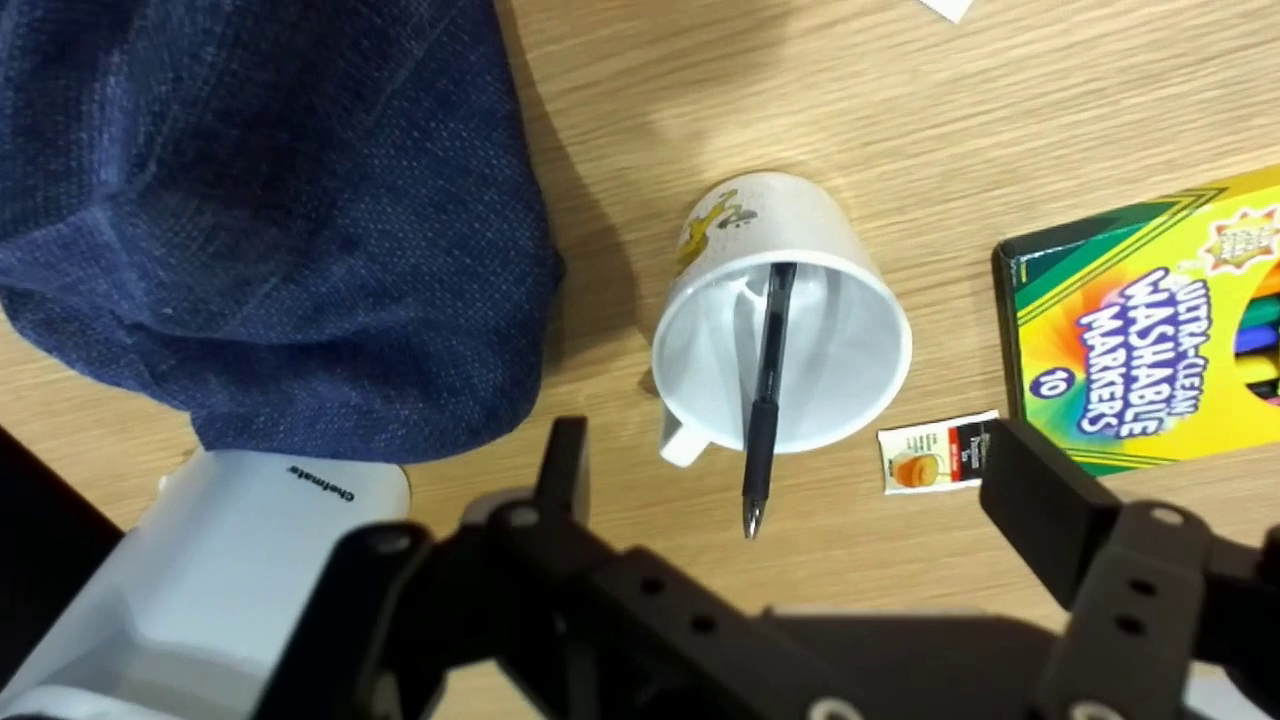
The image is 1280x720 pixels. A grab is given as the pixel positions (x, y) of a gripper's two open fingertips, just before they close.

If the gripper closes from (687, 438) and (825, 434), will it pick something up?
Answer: Yes

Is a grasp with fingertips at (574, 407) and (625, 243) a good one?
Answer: No

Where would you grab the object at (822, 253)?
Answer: [[610, 378], [780, 488]]

